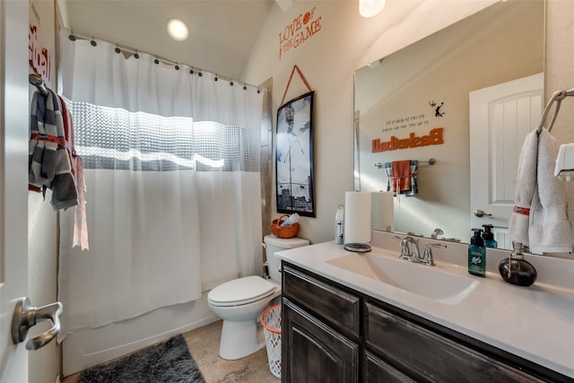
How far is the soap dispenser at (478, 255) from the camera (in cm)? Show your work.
Endpoints: (476, 228), (476, 275)
Actual size: about 18.1 cm
Apparent size = 275 - 228 = 47 px
Focal length: about 230 px
Distance from the camera = focal length * actual size / apparent size = 230 * 18.1 / 47 = 88.6 cm
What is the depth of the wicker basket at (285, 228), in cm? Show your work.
Endpoints: (270, 226), (300, 226)
Actual size: about 23.9 cm
Apparent size = 300 - 270 = 30 px
Distance from the camera = focal length * actual size / apparent size = 230 * 23.9 / 30 = 183.2 cm
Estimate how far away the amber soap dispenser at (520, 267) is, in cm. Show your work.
Endpoints: (517, 242), (517, 286)
Actual size: about 14.8 cm
Apparent size = 286 - 242 = 44 px
Distance from the camera = focal length * actual size / apparent size = 230 * 14.8 / 44 = 77.4 cm
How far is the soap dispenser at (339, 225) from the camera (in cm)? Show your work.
Endpoints: (339, 205), (338, 244)
Actual size: about 23.5 cm
Apparent size = sqrt((339 - 338)^2 + (244 - 205)^2) = 39 px
Distance from the camera = focal length * actual size / apparent size = 230 * 23.5 / 39 = 138.6 cm
